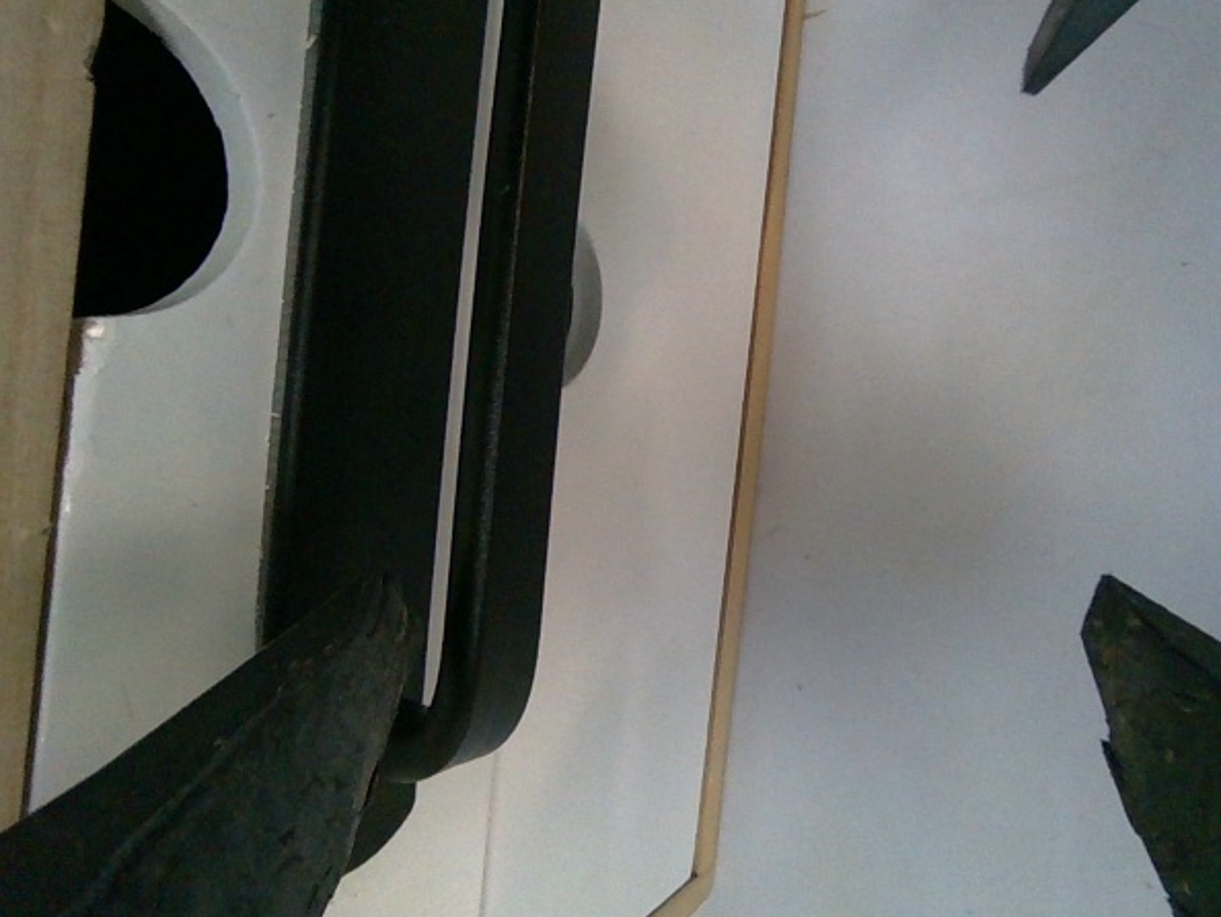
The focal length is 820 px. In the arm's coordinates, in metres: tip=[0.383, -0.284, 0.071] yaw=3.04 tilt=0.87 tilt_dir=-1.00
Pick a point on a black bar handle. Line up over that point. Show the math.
Black bar handle: at (393, 251)
Going straight down, the gripper lands at: (1012, 586)
Gap right in the image: about -0.041 m
Gap up in the image: about 0.048 m
Image right, in the arm's axes = (cos(yaw), sin(yaw)) = (cos(3.04), sin(3.04)) = (-0.995, 0.101)
Image up, in the arm's axes = (-sin(yaw), cos(yaw)) = (-0.101, -0.995)
Move = gap right * image right + gap up * image up = -0.041 * (-0.995, 0.101) + 0.048 * (-0.101, -0.995) = (0.036, -0.052) m
Goal = tip + move = (0.383, -0.284) + (0.036, -0.052) = (0.419, -0.336) m
Distance to move = sqrt(0.036^2 + (-0.052)^2) = 0.063 m
Lined up to begin with (within 0.02 m)? 0.063 >= 0.02, so no
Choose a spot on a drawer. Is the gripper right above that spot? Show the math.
Drawer: at (640, 354)
Going straight down, the gripper lands at: (1012, 586)
Gap right in the image: about -0.064 m
Gap up in the image: about 0.055 m
Image right, in the arm's axes = (cos(yaw), sin(yaw)) = (cos(3.04), sin(3.04)) = (-0.995, 0.101)
Image up, in the arm's axes = (-sin(yaw), cos(yaw)) = (-0.101, -0.995)
Move = gap right * image right + gap up * image up = -0.064 * (-0.995, 0.101) + 0.055 * (-0.101, -0.995) = (0.058, -0.061) m
Goal = tip + move = (0.383, -0.284) + (0.058, -0.061) = (0.441, -0.345) m
Distance to move = sqrt(0.058^2 + (-0.061)^2) = 0.084 m
Lined up (within 0.02 m)? 0.084 >= 0.02, so no
